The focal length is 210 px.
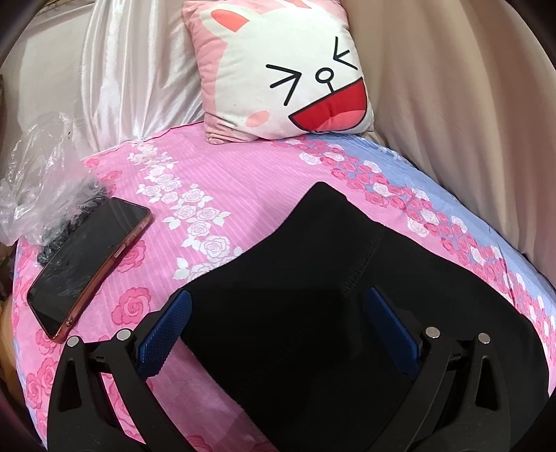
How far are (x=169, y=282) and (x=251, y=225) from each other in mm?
89

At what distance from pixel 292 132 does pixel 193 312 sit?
0.343m

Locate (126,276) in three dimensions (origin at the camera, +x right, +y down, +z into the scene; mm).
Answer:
(-116, 39, 131)

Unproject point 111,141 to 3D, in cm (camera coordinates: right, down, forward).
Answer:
(-33.4, -17.0, 30.9)

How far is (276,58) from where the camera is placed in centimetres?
26.4

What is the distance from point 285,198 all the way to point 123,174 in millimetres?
236

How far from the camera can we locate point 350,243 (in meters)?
0.150

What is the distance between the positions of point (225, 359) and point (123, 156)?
0.363 m

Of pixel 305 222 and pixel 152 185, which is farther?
pixel 152 185

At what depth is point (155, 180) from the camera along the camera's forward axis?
9.20 inches

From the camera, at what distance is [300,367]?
0.097 meters

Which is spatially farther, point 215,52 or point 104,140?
point 104,140

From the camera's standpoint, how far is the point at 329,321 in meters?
0.117

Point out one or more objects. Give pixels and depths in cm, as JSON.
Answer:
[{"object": "pink floral bedsheet", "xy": [215, 195], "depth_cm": 22.0}]

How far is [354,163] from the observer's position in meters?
0.334

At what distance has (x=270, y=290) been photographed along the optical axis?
12.8 centimetres

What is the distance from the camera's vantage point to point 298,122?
1.129 ft

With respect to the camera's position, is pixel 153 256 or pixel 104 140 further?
pixel 104 140
